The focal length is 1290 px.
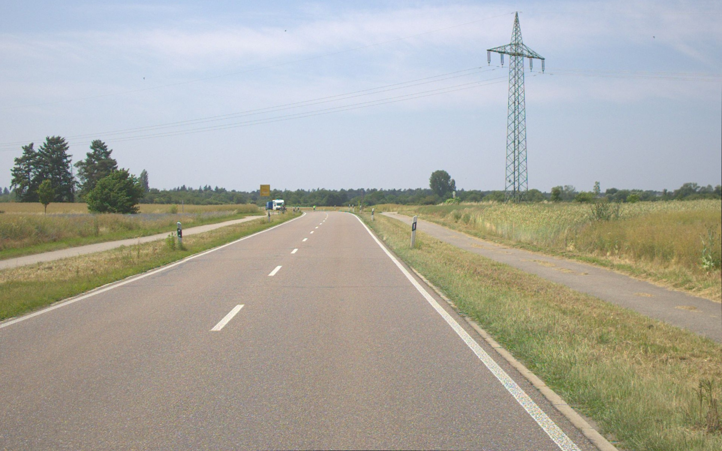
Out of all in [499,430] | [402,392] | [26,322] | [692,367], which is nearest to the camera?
[499,430]

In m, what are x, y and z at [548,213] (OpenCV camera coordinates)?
(8.82, -0.35, 59.79)

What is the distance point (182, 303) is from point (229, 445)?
11.3 m

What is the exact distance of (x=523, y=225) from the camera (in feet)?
205

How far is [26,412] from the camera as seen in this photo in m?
9.27

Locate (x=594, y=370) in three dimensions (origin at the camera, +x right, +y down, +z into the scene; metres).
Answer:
(2.02, 1.27, 11.02)

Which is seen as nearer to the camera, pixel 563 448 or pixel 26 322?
pixel 563 448

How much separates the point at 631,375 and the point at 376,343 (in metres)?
3.83

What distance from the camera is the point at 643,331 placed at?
16493 millimetres

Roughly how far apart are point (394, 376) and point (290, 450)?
135 inches

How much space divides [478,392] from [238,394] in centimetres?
193

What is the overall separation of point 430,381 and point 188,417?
8.53 ft

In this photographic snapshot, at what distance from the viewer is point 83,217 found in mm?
60204

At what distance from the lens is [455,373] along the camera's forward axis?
1153 cm

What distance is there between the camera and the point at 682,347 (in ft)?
48.4

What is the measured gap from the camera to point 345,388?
10.5m

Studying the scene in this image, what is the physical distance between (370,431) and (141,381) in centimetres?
298

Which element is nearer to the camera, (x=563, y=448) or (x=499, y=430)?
(x=563, y=448)

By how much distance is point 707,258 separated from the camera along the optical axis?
31.9 m

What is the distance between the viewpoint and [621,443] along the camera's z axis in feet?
27.2

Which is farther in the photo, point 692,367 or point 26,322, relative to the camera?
point 26,322

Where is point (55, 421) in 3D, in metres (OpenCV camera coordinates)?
(-2.11, 1.39, 8.97)

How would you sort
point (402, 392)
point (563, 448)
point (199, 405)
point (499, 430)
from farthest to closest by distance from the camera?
point (402, 392) > point (199, 405) > point (499, 430) > point (563, 448)
